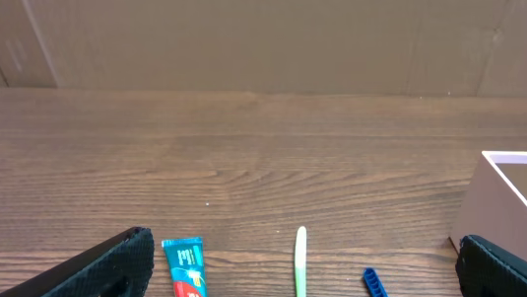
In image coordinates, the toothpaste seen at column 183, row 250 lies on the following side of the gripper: left.
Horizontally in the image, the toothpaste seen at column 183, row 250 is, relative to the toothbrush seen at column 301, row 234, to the left.
